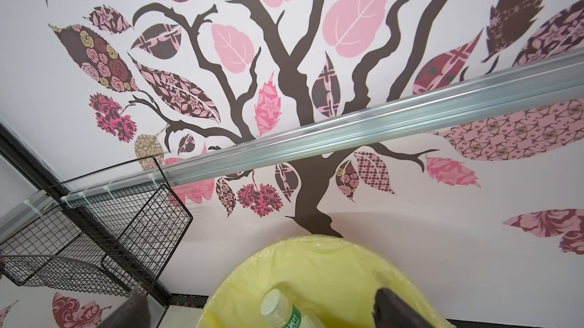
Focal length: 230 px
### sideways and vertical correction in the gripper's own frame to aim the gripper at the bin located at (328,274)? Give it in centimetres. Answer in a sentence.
Move the gripper 10.2 centimeters to the right and 19.0 centimeters down.

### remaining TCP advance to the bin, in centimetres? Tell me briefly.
Still 17.4 centimeters.

